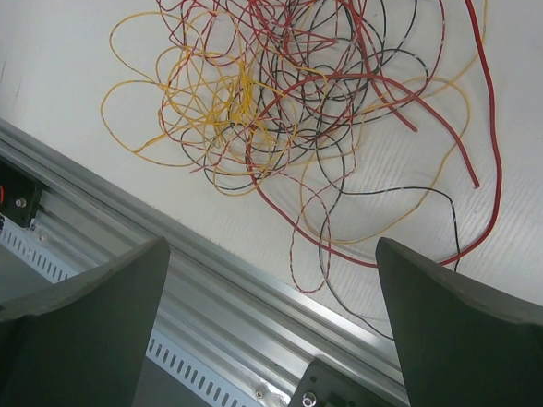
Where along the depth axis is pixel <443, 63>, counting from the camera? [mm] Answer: About 303 millimetres.
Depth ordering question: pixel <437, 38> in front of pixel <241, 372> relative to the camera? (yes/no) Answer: Yes.
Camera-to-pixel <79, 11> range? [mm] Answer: About 447 millimetres.
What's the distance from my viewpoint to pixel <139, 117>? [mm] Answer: About 423 millimetres.
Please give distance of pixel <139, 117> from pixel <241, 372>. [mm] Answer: About 308 millimetres.
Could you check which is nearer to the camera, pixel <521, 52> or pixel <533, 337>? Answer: Pixel <533, 337>.
